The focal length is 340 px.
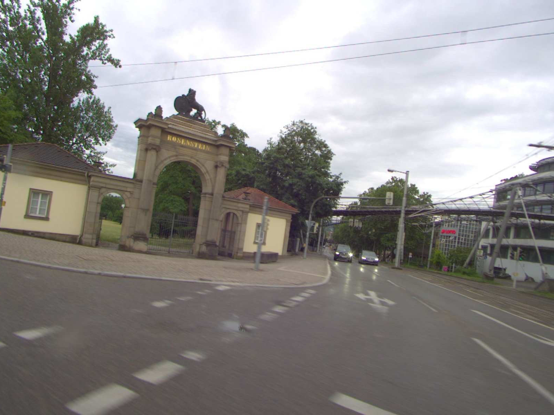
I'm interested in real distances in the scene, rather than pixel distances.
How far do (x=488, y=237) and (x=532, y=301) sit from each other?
5077 cm

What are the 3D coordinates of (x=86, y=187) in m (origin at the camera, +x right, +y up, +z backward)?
(-12.52, 1.27, -22.10)

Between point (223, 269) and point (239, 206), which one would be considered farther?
point (239, 206)

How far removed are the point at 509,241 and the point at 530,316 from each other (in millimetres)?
50642

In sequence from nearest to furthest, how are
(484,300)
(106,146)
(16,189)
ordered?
(484,300)
(16,189)
(106,146)

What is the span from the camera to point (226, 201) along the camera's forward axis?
26.1m

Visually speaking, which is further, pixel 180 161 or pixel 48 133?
pixel 48 133

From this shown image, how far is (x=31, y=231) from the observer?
67.3 ft

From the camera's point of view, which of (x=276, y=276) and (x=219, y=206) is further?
(x=219, y=206)

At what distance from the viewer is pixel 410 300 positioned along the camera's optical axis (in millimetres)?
9955

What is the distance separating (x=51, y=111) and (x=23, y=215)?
20.2 metres

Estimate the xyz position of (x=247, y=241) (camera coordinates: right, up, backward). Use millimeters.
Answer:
(-2519, -2785, -29195)

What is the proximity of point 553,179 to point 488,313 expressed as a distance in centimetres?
4732

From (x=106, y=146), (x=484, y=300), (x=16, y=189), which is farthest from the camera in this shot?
(x=106, y=146)

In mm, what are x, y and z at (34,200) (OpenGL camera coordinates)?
(-14982, 393, -20762)

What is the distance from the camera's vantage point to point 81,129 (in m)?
36.2

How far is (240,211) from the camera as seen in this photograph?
2685cm

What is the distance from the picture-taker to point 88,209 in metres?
20.8

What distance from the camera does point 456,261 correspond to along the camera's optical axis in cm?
6116

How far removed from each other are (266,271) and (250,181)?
86.4 ft

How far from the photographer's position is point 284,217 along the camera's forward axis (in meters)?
31.3

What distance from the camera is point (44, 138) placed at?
32809 millimetres

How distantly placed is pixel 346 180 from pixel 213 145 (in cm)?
1548
